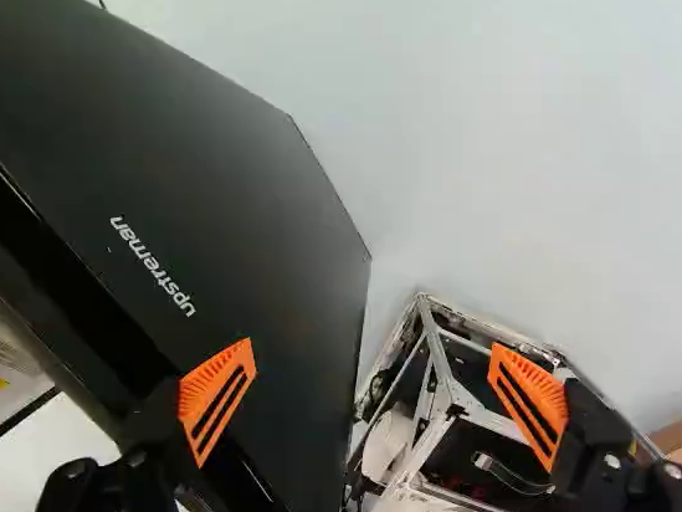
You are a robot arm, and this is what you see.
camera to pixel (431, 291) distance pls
92.4 cm or so.

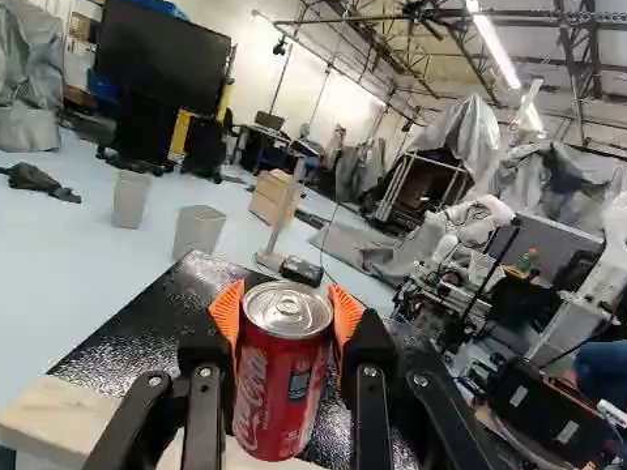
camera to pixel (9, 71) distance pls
273.5 cm or so.

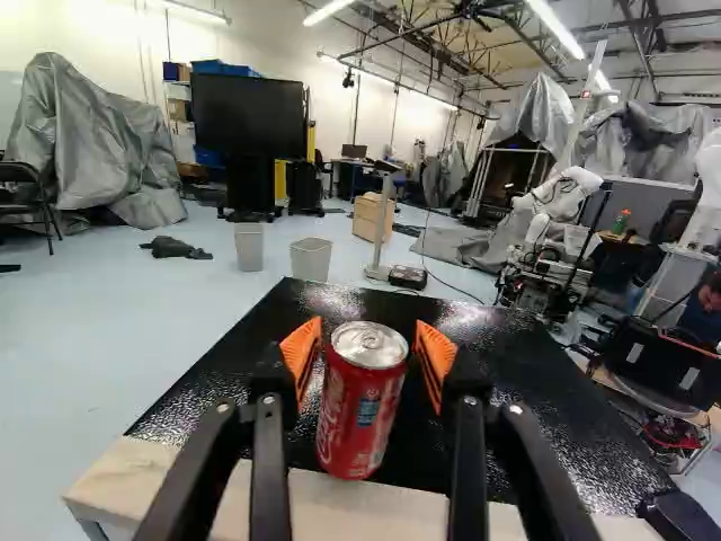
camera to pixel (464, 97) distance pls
754.3 cm or so.

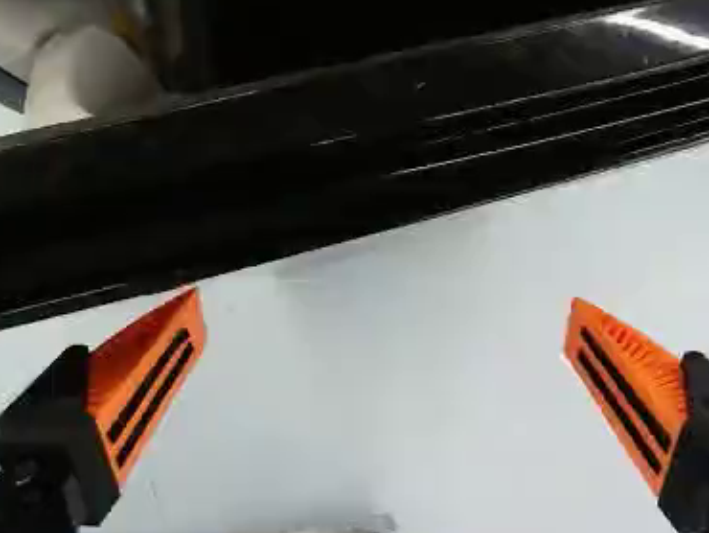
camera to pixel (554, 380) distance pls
92.0 cm or so.

